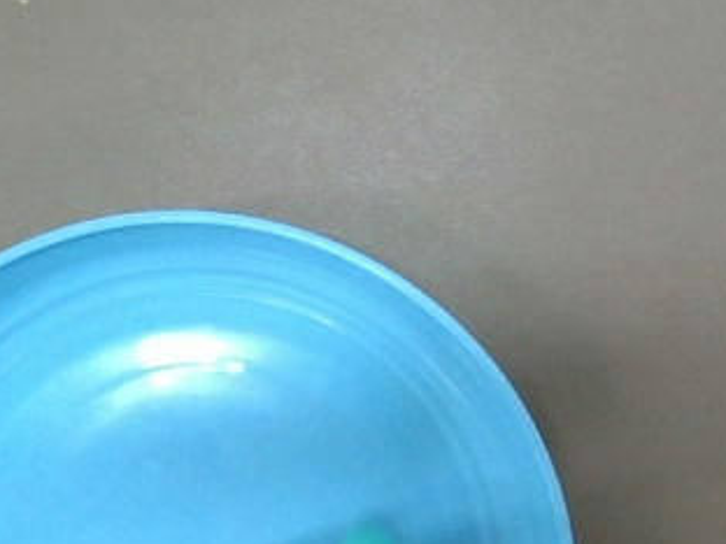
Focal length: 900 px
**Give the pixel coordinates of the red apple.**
no red apple visible

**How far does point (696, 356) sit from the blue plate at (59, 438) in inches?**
7.0

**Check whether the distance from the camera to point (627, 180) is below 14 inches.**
yes

